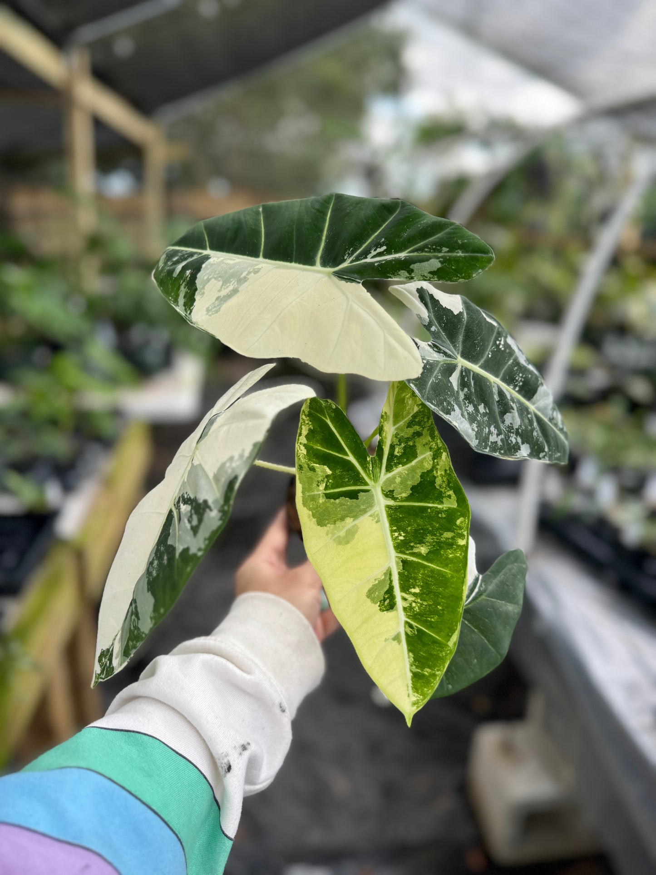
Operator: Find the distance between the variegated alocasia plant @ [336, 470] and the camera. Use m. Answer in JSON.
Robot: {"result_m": 0.63}
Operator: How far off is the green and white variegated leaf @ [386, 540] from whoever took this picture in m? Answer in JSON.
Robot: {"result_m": 0.61}
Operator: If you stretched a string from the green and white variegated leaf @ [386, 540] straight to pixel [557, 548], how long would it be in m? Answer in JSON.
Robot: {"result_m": 1.87}
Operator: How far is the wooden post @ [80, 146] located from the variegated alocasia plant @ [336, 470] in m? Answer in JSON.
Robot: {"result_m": 3.45}
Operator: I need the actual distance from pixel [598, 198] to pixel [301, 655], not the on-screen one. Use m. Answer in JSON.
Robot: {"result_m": 3.79}
